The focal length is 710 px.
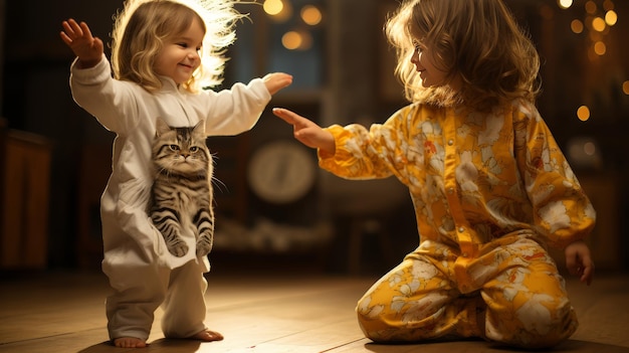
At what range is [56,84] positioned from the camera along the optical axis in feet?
14.4

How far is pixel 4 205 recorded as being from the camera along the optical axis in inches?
122

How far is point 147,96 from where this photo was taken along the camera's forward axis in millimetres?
1375

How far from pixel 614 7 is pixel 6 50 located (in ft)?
12.2

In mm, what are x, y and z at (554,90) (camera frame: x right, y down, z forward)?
(1455, -525, 4293)

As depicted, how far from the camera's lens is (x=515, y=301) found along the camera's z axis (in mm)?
1318

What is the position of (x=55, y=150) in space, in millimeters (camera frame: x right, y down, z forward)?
(-1604, -162, 4383)

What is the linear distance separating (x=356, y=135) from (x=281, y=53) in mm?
3080

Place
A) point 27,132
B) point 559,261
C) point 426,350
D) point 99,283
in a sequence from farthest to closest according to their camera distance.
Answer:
point 27,132 > point 559,261 > point 99,283 > point 426,350

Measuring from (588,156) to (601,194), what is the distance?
0.26 meters

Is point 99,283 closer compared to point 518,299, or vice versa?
point 518,299

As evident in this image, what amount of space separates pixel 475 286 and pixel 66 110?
3.55 meters

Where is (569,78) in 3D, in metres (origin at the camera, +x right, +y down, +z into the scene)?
(1.54, -0.59, 4.29)

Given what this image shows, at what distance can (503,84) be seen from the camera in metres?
1.46

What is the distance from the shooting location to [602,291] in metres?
2.58

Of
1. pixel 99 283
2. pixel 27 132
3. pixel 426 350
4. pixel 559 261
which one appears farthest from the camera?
pixel 27 132

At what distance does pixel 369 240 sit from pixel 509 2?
1599 mm

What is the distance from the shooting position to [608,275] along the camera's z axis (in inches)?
141

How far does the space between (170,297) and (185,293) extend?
40 millimetres

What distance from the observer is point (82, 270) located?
3.88 metres

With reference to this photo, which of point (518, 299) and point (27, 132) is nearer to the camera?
point (518, 299)

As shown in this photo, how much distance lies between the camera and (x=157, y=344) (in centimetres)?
134

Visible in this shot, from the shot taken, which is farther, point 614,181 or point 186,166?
point 614,181
